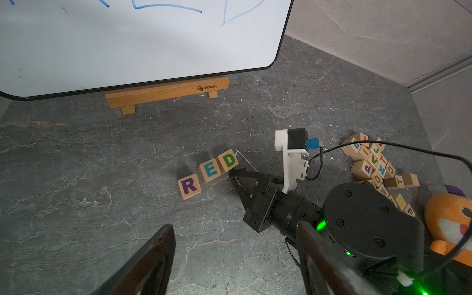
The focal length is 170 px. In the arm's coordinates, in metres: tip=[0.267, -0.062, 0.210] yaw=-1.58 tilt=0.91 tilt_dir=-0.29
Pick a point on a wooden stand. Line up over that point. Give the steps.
Wooden stand: pixel (123, 98)
Going straight down, the gripper lands at: (194, 221)
Gap right in the picture ≈ -0.120 m
Gap up in the picture ≈ 0.152 m
Picture right, in the arm's axes = (cos(yaw), sin(yaw)) = (cos(-1.58), sin(-1.58)) = (-0.009, -1.000)
Picture up, in the arm's axes = (-sin(yaw), cos(yaw)) = (1.000, -0.009)
Move = gap right × picture right + gap up × picture up = -0.120 × (-0.009, -1.000) + 0.152 × (1.000, -0.009) = (0.153, 0.119) m
Goal = tip + move = (0.267, -0.062) + (0.153, 0.119) = (0.420, 0.057) m
Distance to move = √(0.153² + 0.119²) = 0.194 m
Lined up before moving (within 0.02 m)? 0.194 ≥ 0.02, so no
